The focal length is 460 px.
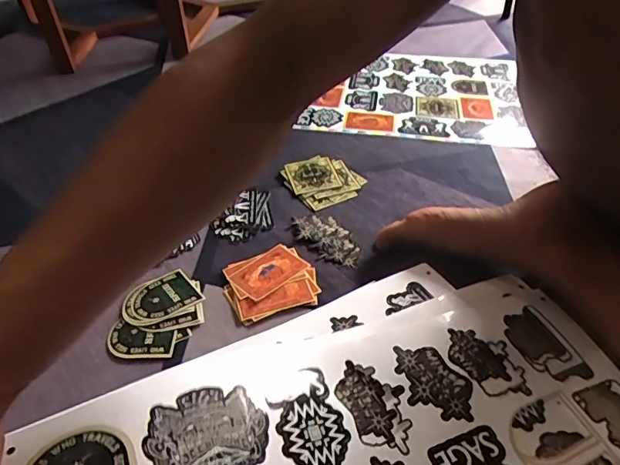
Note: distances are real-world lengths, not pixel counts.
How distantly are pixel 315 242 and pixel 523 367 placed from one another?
0.256 m

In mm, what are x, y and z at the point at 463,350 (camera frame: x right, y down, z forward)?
(134, 104, 401)

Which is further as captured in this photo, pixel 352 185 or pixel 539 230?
pixel 352 185

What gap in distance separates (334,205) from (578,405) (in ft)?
1.126

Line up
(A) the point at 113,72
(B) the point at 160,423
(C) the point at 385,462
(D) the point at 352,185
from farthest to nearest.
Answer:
1. (A) the point at 113,72
2. (D) the point at 352,185
3. (C) the point at 385,462
4. (B) the point at 160,423

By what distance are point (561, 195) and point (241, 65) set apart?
1.153 feet

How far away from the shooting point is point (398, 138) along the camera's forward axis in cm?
71.0

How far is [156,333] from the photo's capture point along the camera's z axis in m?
0.455

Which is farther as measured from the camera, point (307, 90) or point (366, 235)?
point (366, 235)

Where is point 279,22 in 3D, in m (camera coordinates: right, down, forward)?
(-0.018, -0.124, 0.270)

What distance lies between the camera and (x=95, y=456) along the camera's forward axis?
0.875ft

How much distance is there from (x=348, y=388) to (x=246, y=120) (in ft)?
0.737

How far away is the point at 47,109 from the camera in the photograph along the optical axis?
78.3 cm

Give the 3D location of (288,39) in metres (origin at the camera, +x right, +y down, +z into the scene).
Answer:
(-0.013, -0.115, 0.271)

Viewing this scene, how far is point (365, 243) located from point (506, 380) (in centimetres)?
21.8

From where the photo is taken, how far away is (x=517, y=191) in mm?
600

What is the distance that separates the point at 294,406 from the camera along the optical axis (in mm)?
330

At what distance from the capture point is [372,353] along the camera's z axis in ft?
1.288

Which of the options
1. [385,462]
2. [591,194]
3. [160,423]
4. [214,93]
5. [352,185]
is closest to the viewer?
[214,93]

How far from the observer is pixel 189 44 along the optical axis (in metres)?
0.927

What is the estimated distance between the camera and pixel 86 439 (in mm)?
276

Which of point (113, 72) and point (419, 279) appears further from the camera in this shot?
point (113, 72)

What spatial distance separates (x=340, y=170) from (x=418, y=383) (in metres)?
0.344
